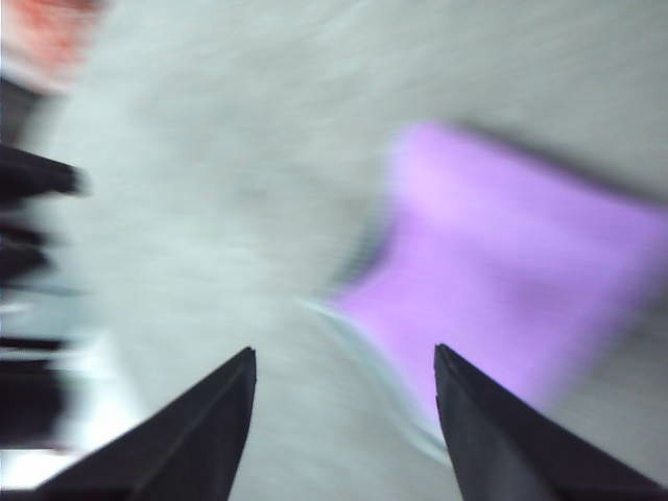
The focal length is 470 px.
The nearer to the camera, of the point at (112, 128) and the point at (149, 215), is the point at (149, 215).
The nearer to the camera, of the point at (199, 315) and the point at (456, 195), is the point at (456, 195).
The nearer to the camera, of the point at (102, 395) and the point at (456, 419), is the point at (456, 419).
